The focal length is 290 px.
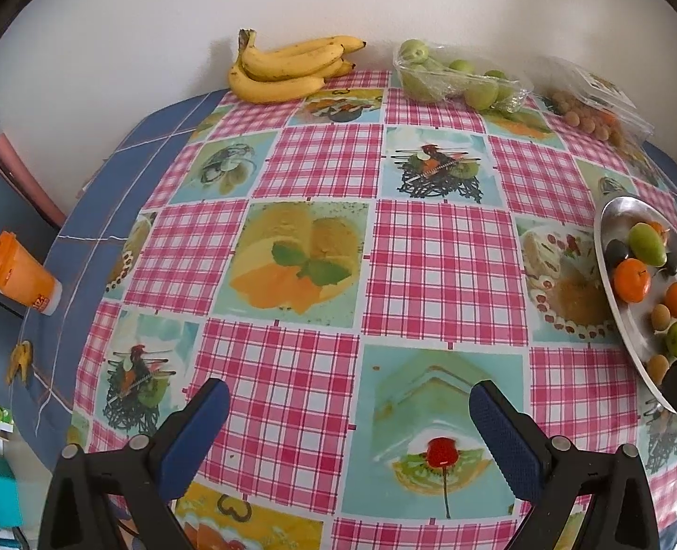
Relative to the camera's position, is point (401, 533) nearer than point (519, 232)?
Yes

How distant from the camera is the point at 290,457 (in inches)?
6.16

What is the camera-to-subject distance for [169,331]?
21.4cm

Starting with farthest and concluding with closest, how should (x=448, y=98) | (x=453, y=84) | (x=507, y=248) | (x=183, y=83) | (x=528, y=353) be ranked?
1. (x=183, y=83)
2. (x=448, y=98)
3. (x=453, y=84)
4. (x=507, y=248)
5. (x=528, y=353)

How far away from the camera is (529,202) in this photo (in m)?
0.230

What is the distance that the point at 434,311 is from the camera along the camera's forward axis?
0.193 m

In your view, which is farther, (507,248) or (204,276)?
(204,276)

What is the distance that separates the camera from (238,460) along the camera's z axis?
15.8 cm

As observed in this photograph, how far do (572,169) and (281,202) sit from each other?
340 mm

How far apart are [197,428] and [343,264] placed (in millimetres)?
166

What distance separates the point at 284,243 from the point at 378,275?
3.33 inches

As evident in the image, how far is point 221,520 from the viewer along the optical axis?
0.134 m

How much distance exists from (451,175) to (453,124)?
9.6 cm

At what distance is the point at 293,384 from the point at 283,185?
7.47 inches

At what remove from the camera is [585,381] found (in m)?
0.146

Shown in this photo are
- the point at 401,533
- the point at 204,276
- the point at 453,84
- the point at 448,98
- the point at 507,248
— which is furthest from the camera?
the point at 448,98

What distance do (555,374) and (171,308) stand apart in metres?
0.314

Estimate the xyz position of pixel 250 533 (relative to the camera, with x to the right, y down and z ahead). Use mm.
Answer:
(-62, 171, 129)

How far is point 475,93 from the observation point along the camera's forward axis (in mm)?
283

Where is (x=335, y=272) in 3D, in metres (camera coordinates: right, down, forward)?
(-0.002, -0.002, 0.220)

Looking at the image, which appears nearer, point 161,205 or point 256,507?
point 256,507

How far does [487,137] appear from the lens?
0.922ft

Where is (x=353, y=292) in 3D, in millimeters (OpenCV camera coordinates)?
(11, 12, 209)
